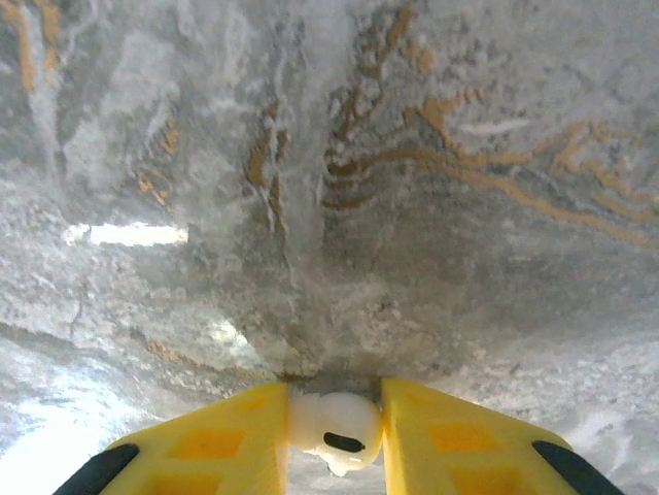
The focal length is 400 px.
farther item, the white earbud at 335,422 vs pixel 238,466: the white earbud at 335,422
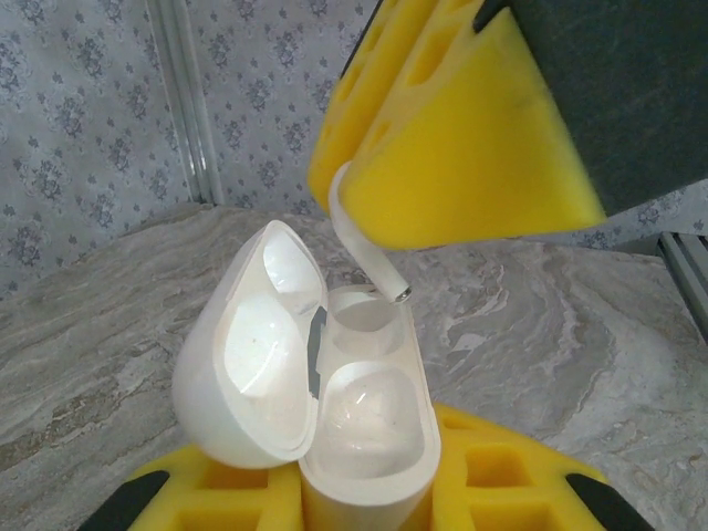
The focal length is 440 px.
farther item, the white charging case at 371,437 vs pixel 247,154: pixel 247,154
